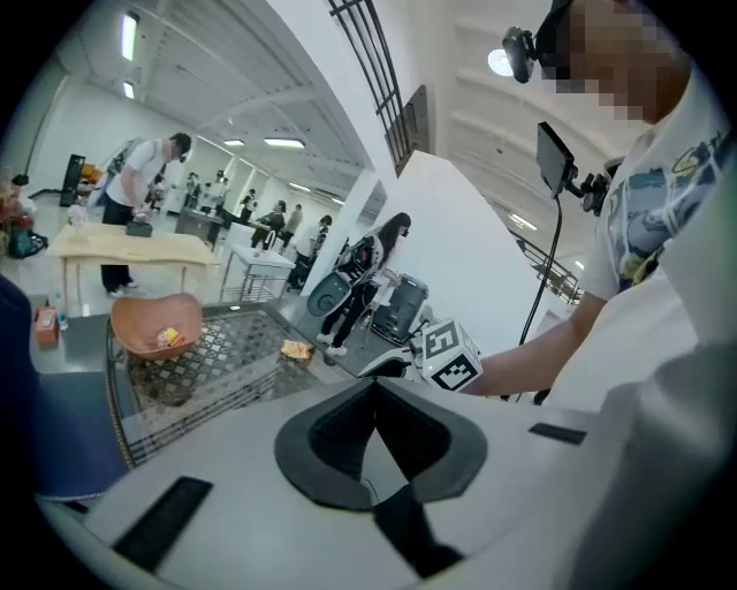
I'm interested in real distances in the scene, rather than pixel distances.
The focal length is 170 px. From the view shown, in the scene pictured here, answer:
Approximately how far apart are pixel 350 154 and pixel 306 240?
1824mm

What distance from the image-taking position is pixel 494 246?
104.79 inches

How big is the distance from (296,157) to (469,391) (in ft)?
15.96

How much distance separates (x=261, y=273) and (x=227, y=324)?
4.950ft

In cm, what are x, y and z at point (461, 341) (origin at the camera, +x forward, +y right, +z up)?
(20.3, 11.5, -6.2)

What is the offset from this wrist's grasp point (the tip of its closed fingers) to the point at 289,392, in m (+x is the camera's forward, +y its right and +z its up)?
(0.292, -0.222, -0.209)

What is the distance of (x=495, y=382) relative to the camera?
221mm

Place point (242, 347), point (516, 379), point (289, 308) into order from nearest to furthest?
point (516, 379), point (242, 347), point (289, 308)

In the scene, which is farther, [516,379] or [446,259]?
[446,259]

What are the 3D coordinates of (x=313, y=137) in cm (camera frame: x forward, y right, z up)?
(237.5, -99.7, 273.8)

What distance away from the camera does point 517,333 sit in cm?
260.3

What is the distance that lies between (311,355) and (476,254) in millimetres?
3132

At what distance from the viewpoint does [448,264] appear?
2883mm

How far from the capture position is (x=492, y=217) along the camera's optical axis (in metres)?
2.64

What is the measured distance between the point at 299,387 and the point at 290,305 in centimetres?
211.6

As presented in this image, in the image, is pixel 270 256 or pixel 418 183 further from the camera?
pixel 418 183

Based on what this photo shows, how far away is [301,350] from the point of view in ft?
1.68

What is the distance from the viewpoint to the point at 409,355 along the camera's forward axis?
0.28 metres

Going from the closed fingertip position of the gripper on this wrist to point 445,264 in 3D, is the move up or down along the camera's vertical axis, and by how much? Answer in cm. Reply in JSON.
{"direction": "up", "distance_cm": 56.2}

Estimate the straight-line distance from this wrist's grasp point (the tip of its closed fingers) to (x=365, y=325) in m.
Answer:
2.66

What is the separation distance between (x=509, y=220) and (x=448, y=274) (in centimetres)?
449.2

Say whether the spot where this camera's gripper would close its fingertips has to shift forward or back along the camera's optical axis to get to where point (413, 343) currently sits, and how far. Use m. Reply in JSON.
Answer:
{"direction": "forward", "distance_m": 0.157}

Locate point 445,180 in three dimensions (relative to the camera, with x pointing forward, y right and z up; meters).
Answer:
(2.835, 1.417, 2.158)

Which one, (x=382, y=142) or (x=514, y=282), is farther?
(x=514, y=282)

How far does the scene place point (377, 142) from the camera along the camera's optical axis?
78.24 inches

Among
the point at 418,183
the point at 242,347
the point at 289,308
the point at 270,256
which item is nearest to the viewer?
the point at 242,347

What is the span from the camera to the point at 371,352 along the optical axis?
2.13 metres
